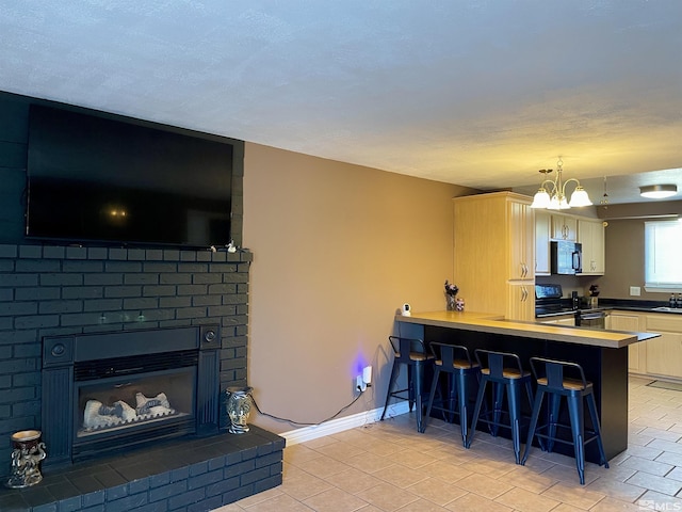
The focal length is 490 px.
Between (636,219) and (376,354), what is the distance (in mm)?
4909

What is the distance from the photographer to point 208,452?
294 cm

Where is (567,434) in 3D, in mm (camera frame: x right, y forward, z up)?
(1728, 3764, -1362)

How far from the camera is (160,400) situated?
3215 mm

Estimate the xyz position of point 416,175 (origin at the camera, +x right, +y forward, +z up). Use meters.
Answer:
(0.74, 4.84, 0.79)

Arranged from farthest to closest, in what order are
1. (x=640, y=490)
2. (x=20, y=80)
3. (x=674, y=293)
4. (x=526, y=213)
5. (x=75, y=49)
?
(x=674, y=293)
(x=526, y=213)
(x=640, y=490)
(x=20, y=80)
(x=75, y=49)

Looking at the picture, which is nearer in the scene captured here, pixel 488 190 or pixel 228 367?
pixel 228 367

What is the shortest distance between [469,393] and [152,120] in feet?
11.1

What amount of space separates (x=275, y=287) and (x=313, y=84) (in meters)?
1.77

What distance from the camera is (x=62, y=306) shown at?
2.76 m

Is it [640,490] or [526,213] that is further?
[526,213]

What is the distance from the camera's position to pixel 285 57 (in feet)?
6.99

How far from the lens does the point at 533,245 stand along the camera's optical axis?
529 centimetres

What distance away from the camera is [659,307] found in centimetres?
667

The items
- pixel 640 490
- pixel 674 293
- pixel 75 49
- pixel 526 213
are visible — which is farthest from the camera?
pixel 674 293

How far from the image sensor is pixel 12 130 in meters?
2.68

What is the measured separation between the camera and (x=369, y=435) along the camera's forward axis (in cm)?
414

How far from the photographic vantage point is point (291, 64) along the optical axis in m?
2.21

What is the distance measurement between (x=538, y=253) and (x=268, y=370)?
12.5 ft

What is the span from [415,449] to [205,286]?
2.04 meters

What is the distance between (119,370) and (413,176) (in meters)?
3.18

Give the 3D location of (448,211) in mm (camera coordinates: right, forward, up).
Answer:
(1156, 5324, 477)

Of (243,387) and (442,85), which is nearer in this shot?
(442,85)
